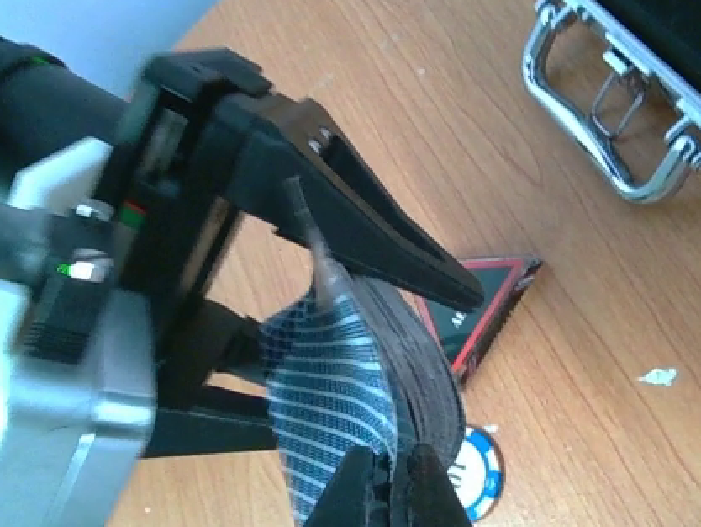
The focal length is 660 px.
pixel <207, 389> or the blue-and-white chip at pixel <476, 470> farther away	The blue-and-white chip at pixel <476, 470>
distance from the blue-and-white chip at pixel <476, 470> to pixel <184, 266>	16 cm
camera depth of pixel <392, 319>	15 cm
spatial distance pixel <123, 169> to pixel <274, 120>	4 cm
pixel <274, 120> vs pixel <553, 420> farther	Pixel <553, 420>
